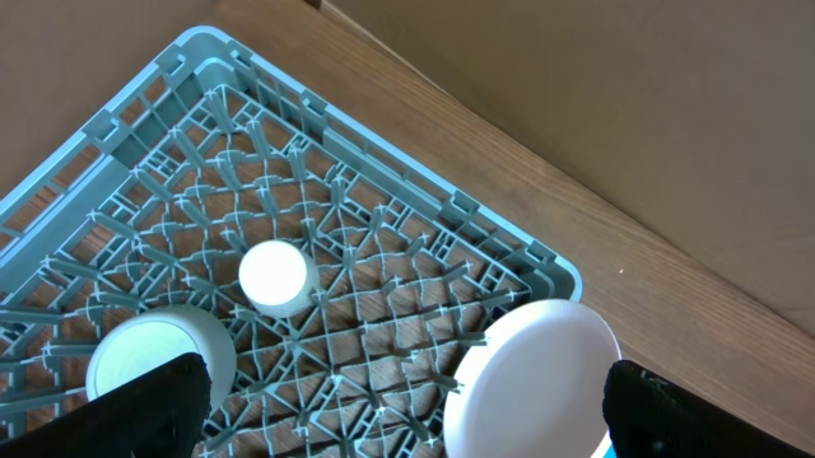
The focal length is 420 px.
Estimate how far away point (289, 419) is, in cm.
42.6
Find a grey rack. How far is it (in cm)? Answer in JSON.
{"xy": [383, 242], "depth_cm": 49.4}
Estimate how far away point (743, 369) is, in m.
0.550
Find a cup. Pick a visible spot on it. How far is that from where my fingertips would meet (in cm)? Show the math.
Where the fingertips would meet: at (404, 376), depth: about 9.5 cm
Cup: at (274, 276), depth: about 36.0 cm
Ahead = object depth - fingertip depth = 36.0 - 9.5 = 26.5 cm
Right of the fingertips: about -11.6 cm
Down from the fingertips: about 0.7 cm
Straight-line distance = sqrt(ahead^2 + right^2 + down^2) = sqrt(26.5^2 + (-11.6)^2 + 0.7^2) = 28.9 cm
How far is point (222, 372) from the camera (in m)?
0.367
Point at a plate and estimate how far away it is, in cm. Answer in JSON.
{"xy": [535, 374], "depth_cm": 39.1}
